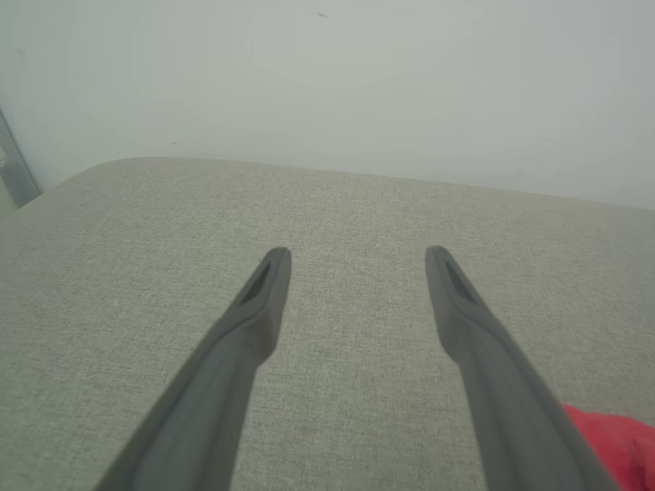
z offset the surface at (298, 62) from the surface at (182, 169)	92mm
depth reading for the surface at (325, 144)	620mm
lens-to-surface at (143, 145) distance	699mm
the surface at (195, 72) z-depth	588mm
